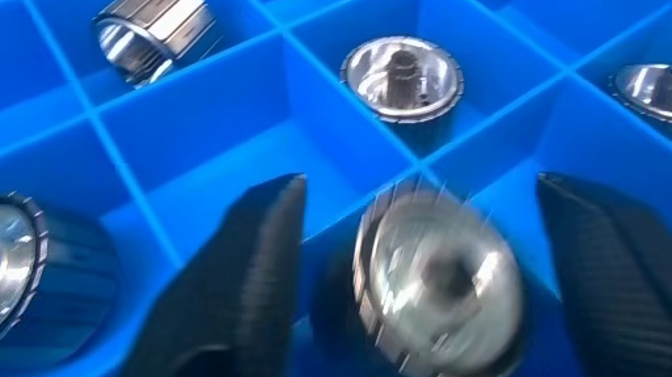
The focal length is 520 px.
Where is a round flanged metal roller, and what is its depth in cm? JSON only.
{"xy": [30, 267], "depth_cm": 10.3}
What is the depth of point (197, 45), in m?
0.15
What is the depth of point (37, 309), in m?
0.10
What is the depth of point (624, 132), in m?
0.13
